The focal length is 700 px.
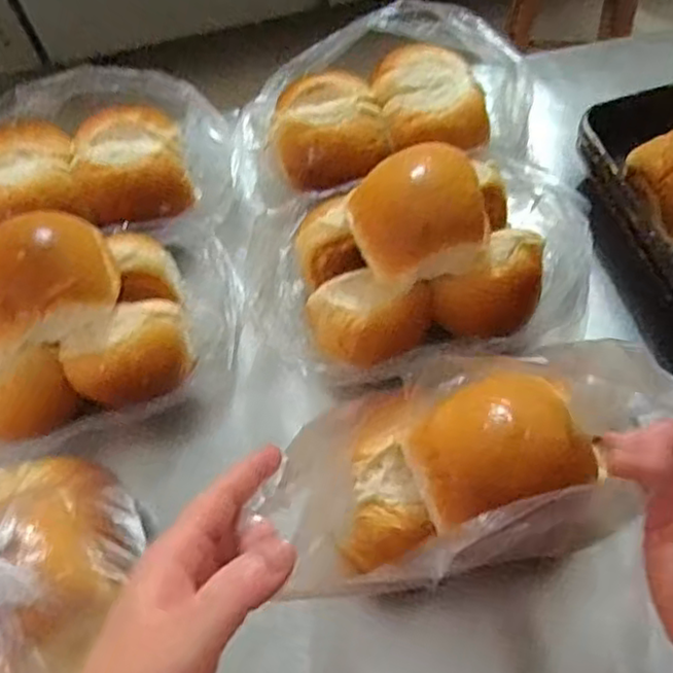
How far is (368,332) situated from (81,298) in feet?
0.850

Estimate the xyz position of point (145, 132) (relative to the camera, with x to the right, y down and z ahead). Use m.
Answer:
(-0.208, -0.222, 0.765)

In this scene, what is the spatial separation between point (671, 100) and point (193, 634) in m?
0.759

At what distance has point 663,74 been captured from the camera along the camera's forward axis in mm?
883

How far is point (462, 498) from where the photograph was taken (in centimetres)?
49.0

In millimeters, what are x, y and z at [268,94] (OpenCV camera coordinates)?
(-77, -274, 794)

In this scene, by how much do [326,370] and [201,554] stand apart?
1.238ft

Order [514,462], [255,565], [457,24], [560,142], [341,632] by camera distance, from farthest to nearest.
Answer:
1. [560,142]
2. [457,24]
3. [341,632]
4. [514,462]
5. [255,565]

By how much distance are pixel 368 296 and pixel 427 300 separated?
0.071m

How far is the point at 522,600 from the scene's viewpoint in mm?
630

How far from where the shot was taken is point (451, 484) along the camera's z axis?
0.493 meters

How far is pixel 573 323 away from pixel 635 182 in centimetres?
15.9

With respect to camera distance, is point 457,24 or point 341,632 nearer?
point 341,632

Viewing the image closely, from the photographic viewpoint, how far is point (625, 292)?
0.737 metres

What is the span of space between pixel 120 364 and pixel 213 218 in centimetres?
22.7

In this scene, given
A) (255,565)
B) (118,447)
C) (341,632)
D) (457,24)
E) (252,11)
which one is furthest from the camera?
(252,11)

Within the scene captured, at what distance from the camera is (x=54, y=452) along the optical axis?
0.674 metres

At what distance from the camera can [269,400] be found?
2.506ft

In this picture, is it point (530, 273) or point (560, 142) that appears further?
point (560, 142)

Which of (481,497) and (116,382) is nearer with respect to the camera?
(481,497)

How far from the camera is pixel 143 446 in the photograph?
721mm

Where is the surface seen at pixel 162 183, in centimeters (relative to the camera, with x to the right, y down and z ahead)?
(-18.8, -16.5, 75.8)

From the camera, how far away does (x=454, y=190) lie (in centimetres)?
60.5
